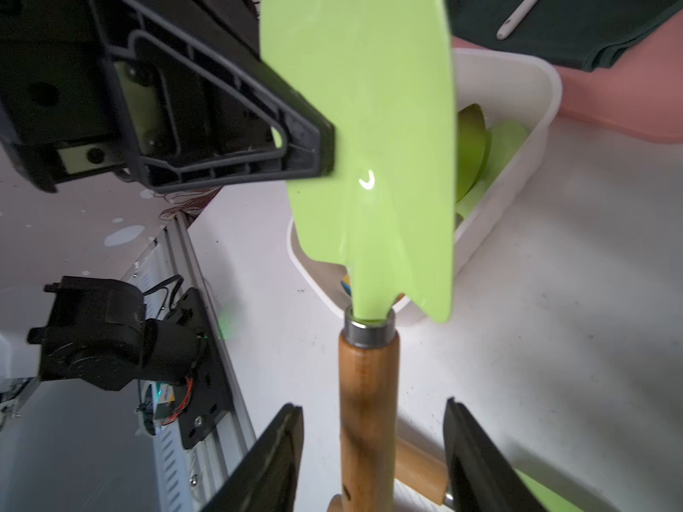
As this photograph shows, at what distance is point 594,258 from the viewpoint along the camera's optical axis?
0.19 m

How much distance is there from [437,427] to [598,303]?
0.14 metres

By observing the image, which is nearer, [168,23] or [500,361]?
[168,23]

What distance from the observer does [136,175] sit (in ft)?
0.37

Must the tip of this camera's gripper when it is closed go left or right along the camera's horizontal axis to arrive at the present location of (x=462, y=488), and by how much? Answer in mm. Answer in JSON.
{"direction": "right", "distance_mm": 25}

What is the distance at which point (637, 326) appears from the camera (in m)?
0.17

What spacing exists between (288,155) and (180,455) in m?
0.37

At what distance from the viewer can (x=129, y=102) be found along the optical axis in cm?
10.0

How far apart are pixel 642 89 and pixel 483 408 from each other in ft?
0.90

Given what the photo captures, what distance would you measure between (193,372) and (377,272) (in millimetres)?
351

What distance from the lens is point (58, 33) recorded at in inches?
3.55

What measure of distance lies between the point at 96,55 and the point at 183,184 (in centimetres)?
4.2

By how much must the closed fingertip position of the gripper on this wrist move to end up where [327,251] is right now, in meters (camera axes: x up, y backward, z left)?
(0.051, -0.002, 0.014)

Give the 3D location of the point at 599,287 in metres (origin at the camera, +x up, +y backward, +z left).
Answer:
(-0.021, -0.185, -0.181)

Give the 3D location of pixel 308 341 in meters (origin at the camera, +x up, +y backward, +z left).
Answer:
(-0.083, -0.302, 0.032)

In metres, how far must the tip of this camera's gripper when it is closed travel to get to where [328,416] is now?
0.19

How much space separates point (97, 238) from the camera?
55.0cm

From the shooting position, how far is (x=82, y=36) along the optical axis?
3.67 inches

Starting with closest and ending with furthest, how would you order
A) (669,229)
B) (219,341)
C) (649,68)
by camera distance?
1. (669,229)
2. (649,68)
3. (219,341)

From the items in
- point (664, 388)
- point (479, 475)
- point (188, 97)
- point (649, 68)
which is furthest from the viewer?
point (649, 68)

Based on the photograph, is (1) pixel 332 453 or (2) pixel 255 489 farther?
(1) pixel 332 453

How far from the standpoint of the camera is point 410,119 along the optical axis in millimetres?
69

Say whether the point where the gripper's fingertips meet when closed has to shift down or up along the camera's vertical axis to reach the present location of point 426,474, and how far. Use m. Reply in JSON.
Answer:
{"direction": "down", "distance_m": 0.084}

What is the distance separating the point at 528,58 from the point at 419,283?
0.23m

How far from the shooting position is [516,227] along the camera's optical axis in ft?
0.75

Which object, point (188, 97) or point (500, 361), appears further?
point (500, 361)

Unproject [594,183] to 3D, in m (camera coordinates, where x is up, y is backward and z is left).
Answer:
(0.054, -0.209, -0.202)
